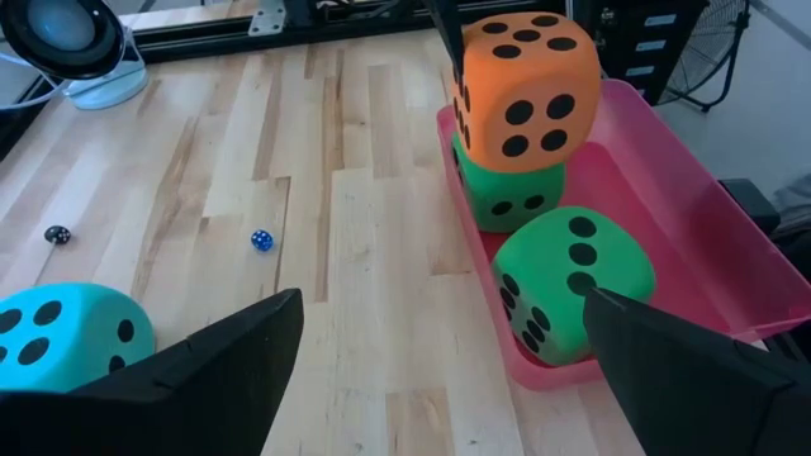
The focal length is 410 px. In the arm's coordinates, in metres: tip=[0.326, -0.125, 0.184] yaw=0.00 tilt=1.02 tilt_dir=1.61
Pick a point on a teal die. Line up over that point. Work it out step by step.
Teal die: at (77, 335)
Spot straight below the gripper: (445, 450)
Offset right in the image ≈ -0.224 m
Offset up in the image ≈ 0.052 m
Image right, in the arm's axes = (cos(yaw), sin(yaw)) = (cos(0.00), sin(0.00)) = (1.000, 0.000)
Image up, in the arm's axes = (-sin(yaw), cos(yaw)) = (0.000, 1.000)
Move = offset right * image right + offset up * image up = -0.224 * (1.000, 0.000) + 0.052 * (0.000, 1.000) = (-0.224, 0.052) m
New position = tip + move = (0.326, -0.125) + (-0.224, 0.052) = (0.102, -0.073) m
Length of the move = sqrt((-0.224)^2 + 0.052^2) = 0.230 m
Lined up already (within 0.02 m)? 0.230 >= 0.02, so no
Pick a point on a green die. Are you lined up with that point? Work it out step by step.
Green die: at (570, 253)
Spot straight below the gripper: (445, 450)
Offset right in the image ≈ 0.082 m
Offset up in the image ≈ 0.093 m
Image right, in the arm's axes = (cos(yaw), sin(yaw)) = (cos(0.00), sin(0.00)) = (1.000, 0.000)
Image up, in the arm's axes = (-sin(yaw), cos(yaw)) = (0.000, 1.000)
Move = offset right * image right + offset up * image up = 0.082 * (1.000, 0.000) + 0.093 * (0.000, 1.000) = (0.082, 0.093) m
New position = tip + move = (0.326, -0.125) + (0.082, 0.093) = (0.408, -0.032) m
Length of the move = sqrt(0.082^2 + 0.093^2) = 0.124 m
Lined up (within 0.02 m)? 0.124 >= 0.02, so no
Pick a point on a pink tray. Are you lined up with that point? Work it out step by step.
Pink tray: at (730, 285)
Spot straight below the gripper: (445, 450)
Offset right in the image ≈ 0.215 m
Offset up in the image ≈ 0.102 m
Image right, in the arm's axes = (cos(yaw), sin(yaw)) = (cos(0.00), sin(0.00)) = (1.000, 0.000)
Image up, in the arm's axes = (-sin(yaw), cos(yaw)) = (0.000, 1.000)
Move = offset right * image right + offset up * image up = 0.215 * (1.000, 0.000) + 0.102 * (0.000, 1.000) = (0.215, 0.102) m
New position = tip + move = (0.326, -0.125) + (0.215, 0.102) = (0.541, -0.023) m
Length of the move = sqrt(0.215^2 + 0.102^2) = 0.238 m
Lined up (within 0.02 m)? 0.238 >= 0.02, so no
